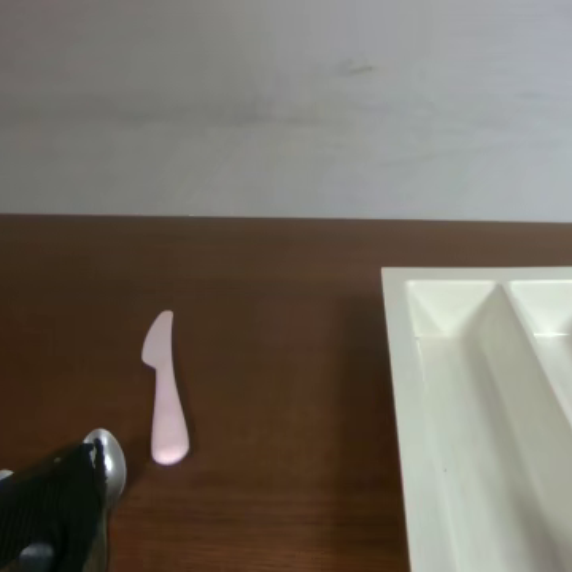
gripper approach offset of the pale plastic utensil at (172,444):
16cm
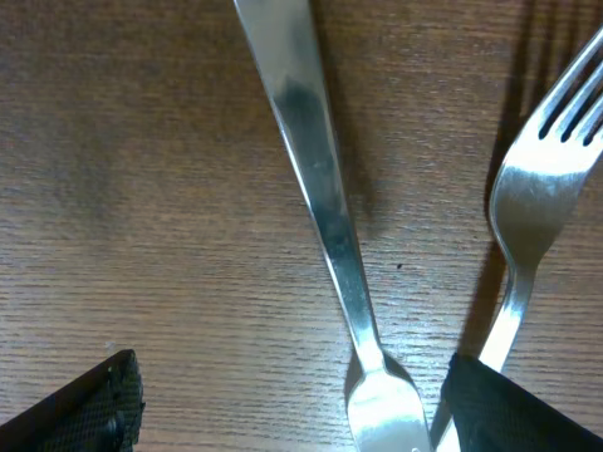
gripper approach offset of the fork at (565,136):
4cm
